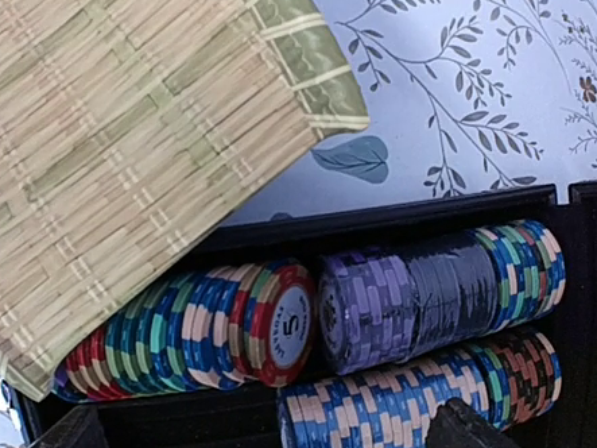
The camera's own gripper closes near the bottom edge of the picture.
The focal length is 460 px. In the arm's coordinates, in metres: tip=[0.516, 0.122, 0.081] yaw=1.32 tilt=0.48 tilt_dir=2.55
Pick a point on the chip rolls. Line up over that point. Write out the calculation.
Chip rolls: at (193, 333)
Spot straight below the gripper: (247, 375)
Gap right in the picture: about -0.015 m
Gap up in the picture: about 0.014 m
Picture right, in the arm's axes = (cos(yaw), sin(yaw)) = (cos(1.32), sin(1.32)) = (0.248, 0.969)
Picture up, in the arm's axes = (-sin(yaw), cos(yaw)) = (-0.969, 0.248)
Move = gap right * picture right + gap up * picture up = -0.015 * (0.248, 0.969) + 0.014 * (-0.969, 0.248) = (-0.017, -0.011) m
Goal = tip + move = (0.516, 0.122) + (-0.017, -0.011) = (0.499, 0.111) m
Length of the move = sqrt((-0.017)^2 + (-0.011)^2) = 0.02025 m
Lined up before moving (within 0.02 m)? 0.02025 >= 0.02, so no
